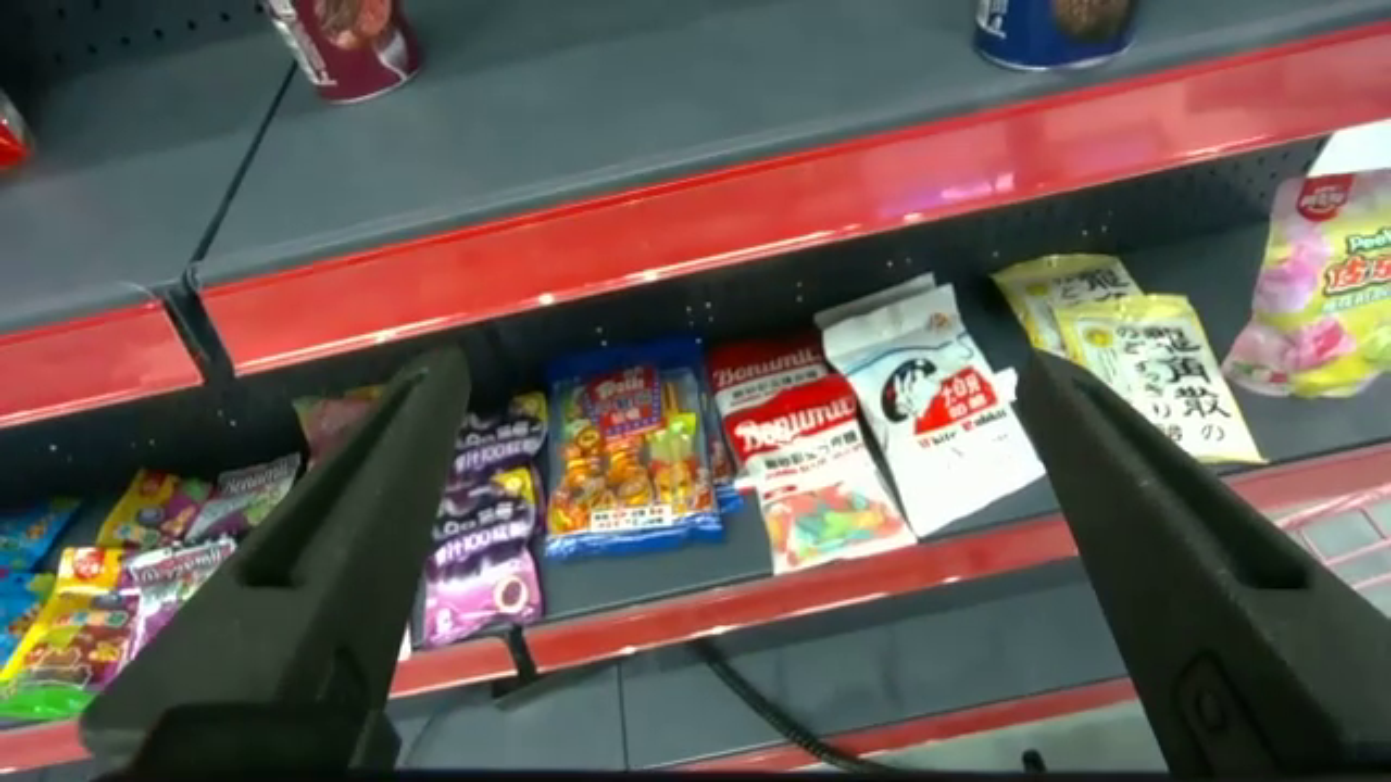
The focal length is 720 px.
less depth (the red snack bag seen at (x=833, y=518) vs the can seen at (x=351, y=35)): The can
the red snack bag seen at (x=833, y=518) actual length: 16 centimeters
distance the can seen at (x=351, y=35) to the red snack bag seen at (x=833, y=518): 50 centimeters
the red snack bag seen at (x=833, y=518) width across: 11 centimeters
